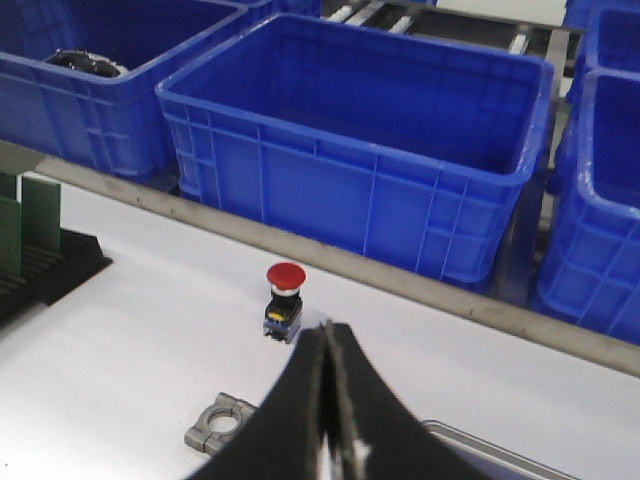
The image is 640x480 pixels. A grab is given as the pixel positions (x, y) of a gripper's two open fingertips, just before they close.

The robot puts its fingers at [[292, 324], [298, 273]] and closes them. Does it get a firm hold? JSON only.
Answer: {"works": true}

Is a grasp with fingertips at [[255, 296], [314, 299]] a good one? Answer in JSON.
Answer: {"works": true}

